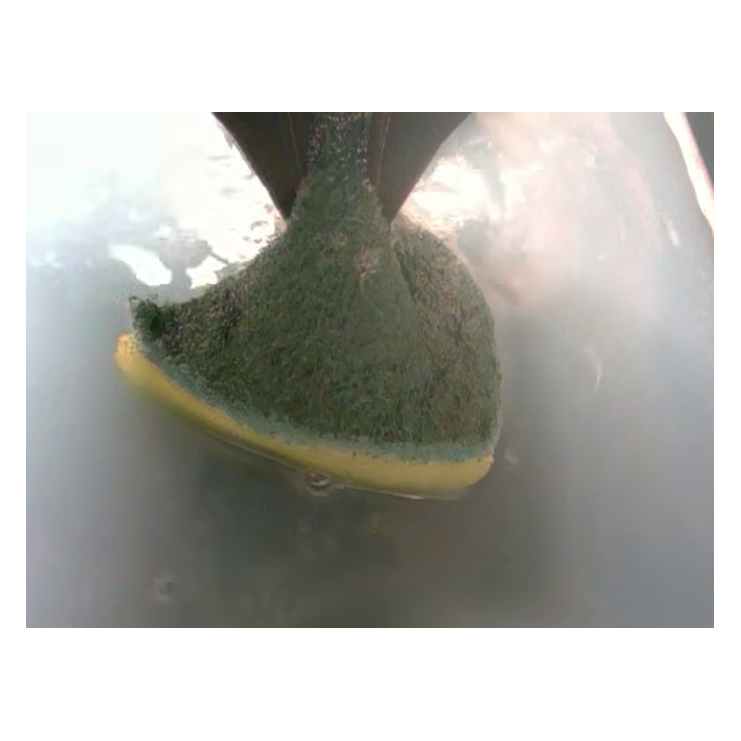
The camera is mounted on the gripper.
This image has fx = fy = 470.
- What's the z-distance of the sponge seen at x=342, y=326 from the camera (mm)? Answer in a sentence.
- The sponge seen at x=342, y=326 appears at a camera distance of 73 millimetres.
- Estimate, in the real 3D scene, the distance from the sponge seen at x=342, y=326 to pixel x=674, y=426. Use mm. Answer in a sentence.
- distance from the sponge seen at x=342, y=326 to pixel x=674, y=426 is roughly 67 millimetres
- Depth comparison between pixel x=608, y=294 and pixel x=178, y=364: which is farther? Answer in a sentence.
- Looking at pixel x=608, y=294 and pixel x=178, y=364, the one further back is pixel x=608, y=294.
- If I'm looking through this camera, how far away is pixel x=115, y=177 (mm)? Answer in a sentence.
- Seen from the camera, pixel x=115, y=177 lies at a depth of 92 millimetres.
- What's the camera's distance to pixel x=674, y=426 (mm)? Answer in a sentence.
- The distance between the lens and pixel x=674, y=426 is 92 millimetres.
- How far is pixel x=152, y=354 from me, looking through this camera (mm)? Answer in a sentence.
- The camera depth at pixel x=152, y=354 is 74 millimetres.
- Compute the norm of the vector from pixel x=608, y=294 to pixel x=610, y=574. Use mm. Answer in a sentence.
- The vector from pixel x=608, y=294 to pixel x=610, y=574 has a length of 54 millimetres.
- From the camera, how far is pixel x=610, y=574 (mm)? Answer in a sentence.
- Relative to the camera, pixel x=610, y=574 sits at a depth of 82 millimetres.
